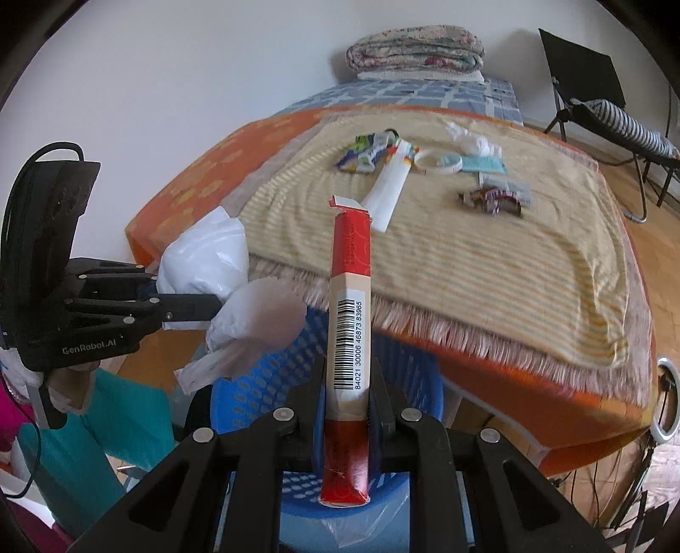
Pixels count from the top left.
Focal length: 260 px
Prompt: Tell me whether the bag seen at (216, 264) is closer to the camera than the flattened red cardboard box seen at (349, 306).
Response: nope

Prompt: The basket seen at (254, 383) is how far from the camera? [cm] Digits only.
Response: 33.1

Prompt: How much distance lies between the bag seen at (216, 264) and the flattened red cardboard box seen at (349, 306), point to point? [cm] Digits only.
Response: 10.6

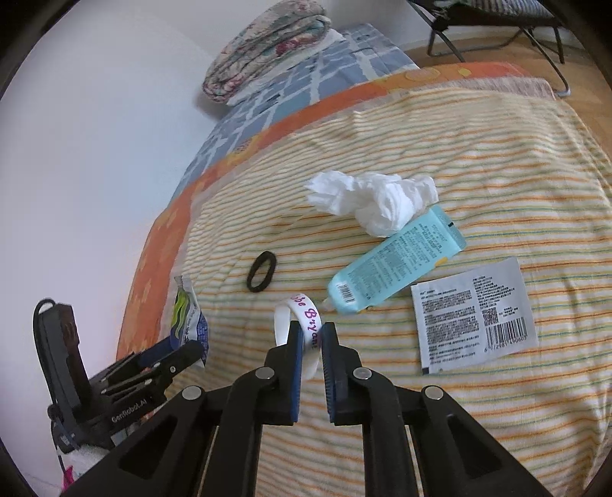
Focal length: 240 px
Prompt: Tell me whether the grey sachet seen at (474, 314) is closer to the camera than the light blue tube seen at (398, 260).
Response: yep

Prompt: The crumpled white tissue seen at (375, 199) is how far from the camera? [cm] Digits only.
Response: 15.3

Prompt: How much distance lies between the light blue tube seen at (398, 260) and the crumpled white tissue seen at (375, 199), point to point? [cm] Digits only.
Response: 4.5

